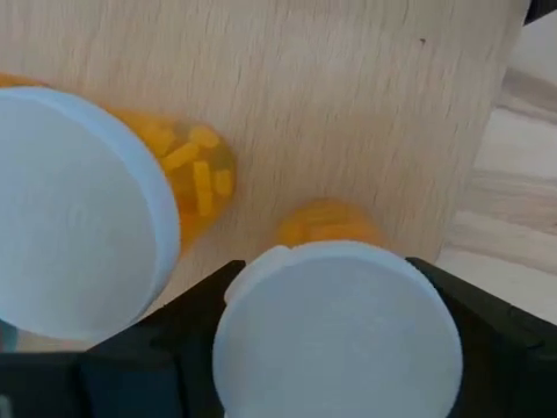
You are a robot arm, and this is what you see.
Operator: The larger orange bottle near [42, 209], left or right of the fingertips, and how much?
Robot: Around 4.7cm to the left.
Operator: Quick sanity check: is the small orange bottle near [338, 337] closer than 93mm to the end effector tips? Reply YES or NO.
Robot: YES
